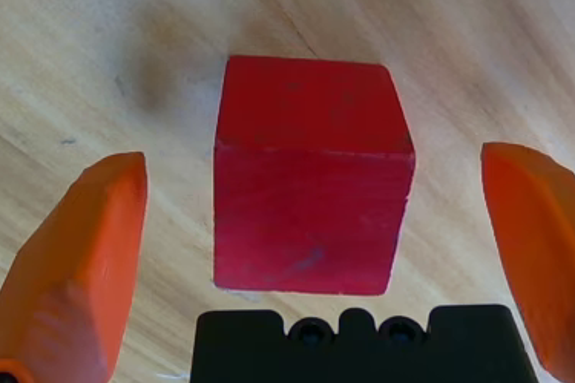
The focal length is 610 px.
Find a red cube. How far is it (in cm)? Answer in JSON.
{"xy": [315, 155], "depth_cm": 11.7}
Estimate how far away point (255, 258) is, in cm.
13.1
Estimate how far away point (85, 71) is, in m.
0.152
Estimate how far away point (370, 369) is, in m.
0.072
